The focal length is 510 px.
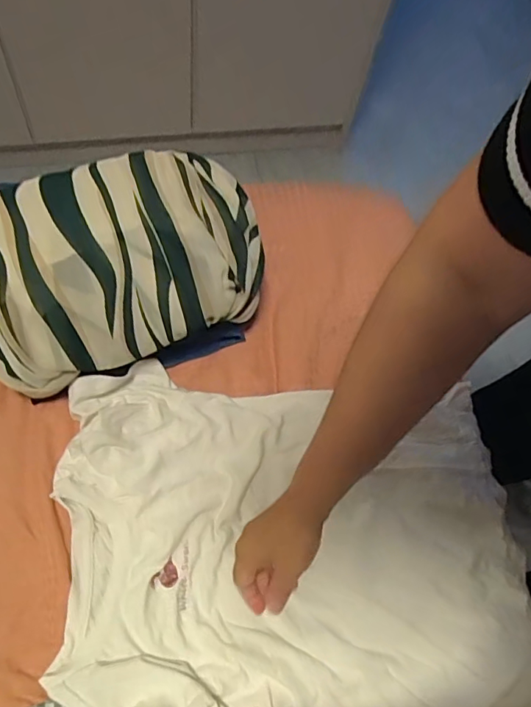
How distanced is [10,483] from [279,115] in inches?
48.07

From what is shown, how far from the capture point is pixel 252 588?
45.4 cm

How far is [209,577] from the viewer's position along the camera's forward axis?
0.526 m

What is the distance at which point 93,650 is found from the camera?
0.472 metres

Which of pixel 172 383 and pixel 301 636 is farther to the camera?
pixel 172 383

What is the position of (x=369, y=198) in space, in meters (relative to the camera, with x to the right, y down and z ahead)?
(0.143, -0.215, 0.799)

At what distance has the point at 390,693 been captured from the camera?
48.1 centimetres

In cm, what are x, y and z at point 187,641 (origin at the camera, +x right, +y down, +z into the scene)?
(-8.1, 30.2, 49.2)

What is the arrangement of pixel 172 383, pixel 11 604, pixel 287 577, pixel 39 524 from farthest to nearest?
pixel 172 383
pixel 39 524
pixel 11 604
pixel 287 577

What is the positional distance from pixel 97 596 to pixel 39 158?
4.742 ft

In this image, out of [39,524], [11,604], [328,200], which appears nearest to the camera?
[11,604]

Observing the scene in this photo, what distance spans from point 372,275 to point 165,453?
0.368 metres

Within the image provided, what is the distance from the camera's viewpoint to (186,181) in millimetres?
624

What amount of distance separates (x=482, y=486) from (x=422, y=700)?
255 mm

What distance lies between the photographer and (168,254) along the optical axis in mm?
558

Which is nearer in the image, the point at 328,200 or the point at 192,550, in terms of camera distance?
the point at 192,550

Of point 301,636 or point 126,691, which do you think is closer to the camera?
point 126,691

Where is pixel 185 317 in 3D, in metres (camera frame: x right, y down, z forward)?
(-0.090, -0.038, 0.574)

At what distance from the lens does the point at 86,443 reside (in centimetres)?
54.7

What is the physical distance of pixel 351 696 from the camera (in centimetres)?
47.7

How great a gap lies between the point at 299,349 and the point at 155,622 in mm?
375

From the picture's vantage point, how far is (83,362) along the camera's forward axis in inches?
22.28

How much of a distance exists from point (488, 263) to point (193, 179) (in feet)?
1.251
